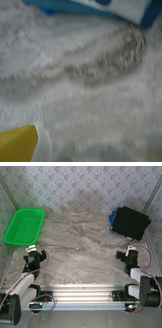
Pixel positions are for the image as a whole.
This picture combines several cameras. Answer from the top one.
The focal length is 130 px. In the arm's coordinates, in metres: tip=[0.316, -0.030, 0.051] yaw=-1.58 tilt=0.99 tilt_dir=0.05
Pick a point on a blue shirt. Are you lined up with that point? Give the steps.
Blue shirt: at (94, 7)
Where the gripper would land if lowered straight down: (106, 138)
Gap right in the image ≈ -0.010 m
Gap up in the image ≈ 0.164 m
Image right, in the arm's axes = (cos(yaw), sin(yaw)) = (cos(-1.58), sin(-1.58)) = (-0.009, -1.000)
Image up, in the arm's axes = (-sin(yaw), cos(yaw)) = (1.000, -0.009)
Move = gap right × image right + gap up × image up = -0.010 × (-0.009, -1.000) + 0.164 × (1.000, -0.009) = (0.164, 0.009) m
Target = tip + move = (0.316, -0.030) + (0.164, 0.009) = (0.480, -0.021) m
Length of the move = √(0.164² + 0.009²) = 0.164 m
Lined up (within 0.02 m)? 0.164 ≥ 0.02, so no
